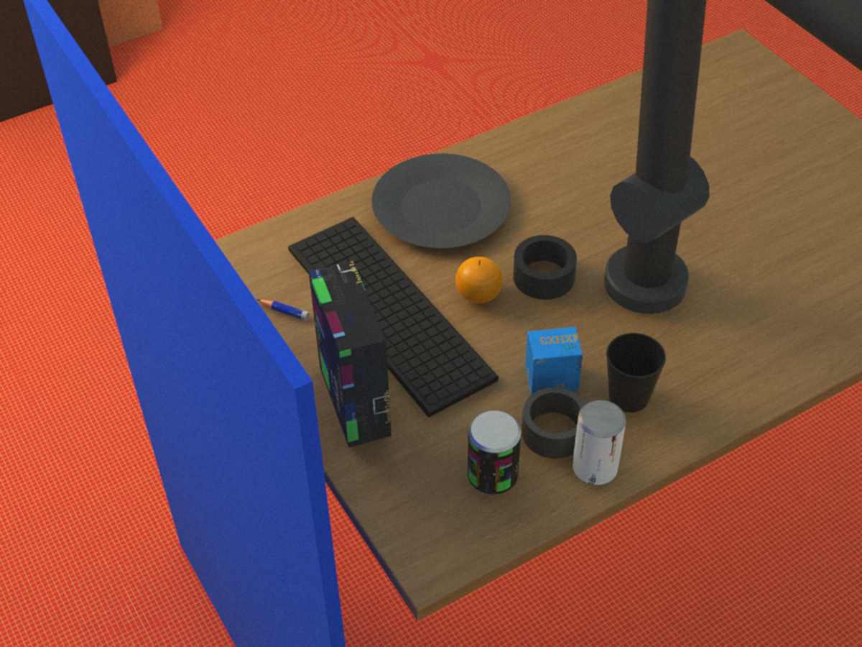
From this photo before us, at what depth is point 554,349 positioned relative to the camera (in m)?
1.920

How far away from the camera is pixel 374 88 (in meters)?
3.814

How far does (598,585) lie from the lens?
8.805 ft

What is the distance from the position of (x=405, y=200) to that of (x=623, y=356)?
534 millimetres

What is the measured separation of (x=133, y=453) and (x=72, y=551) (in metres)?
0.273

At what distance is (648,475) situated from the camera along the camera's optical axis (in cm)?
187.0

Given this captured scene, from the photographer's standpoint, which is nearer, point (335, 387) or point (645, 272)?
point (335, 387)

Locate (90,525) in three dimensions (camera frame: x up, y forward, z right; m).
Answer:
(-0.439, 2.797, -0.742)

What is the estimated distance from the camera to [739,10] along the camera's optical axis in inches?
159.80

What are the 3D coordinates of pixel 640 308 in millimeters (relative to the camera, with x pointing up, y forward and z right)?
(24, 2071, 338)

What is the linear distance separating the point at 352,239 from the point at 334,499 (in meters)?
0.847

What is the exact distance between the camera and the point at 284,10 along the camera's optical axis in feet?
13.402

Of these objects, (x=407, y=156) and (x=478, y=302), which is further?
(x=407, y=156)

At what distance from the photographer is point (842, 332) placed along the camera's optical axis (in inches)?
80.75

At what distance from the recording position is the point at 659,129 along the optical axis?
6.054ft

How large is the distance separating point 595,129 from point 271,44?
1.831 metres

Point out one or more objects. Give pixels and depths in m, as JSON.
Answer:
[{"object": "box", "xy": [553, 359], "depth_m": 1.913}, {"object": "plate", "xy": [441, 200], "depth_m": 2.262}]

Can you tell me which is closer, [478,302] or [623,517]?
[478,302]
